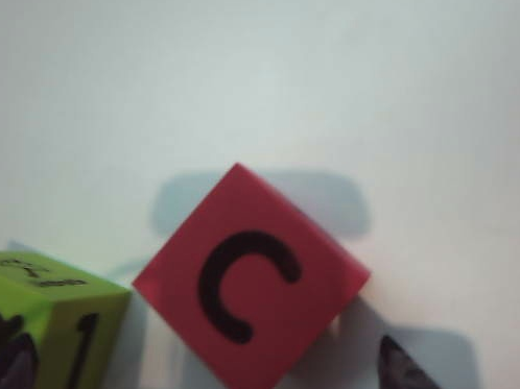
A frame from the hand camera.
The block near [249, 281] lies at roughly one hundred thirty-four millimetres from the camera.
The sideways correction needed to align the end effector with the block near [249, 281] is nine millimetres right.
